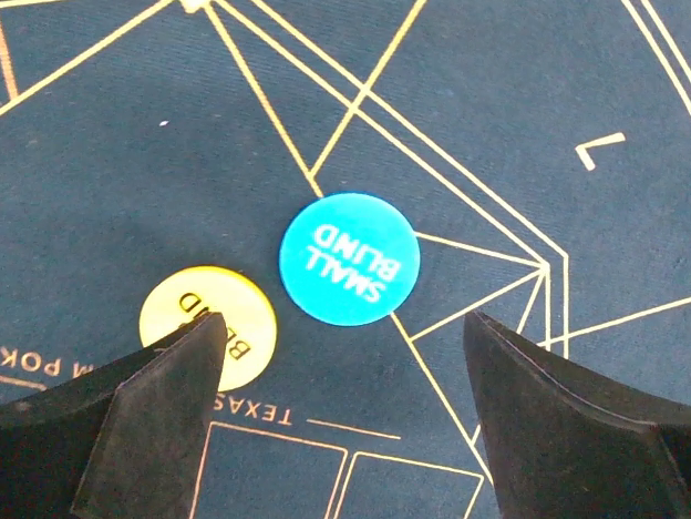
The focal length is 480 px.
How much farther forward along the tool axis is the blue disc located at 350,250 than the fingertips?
3.0 cm
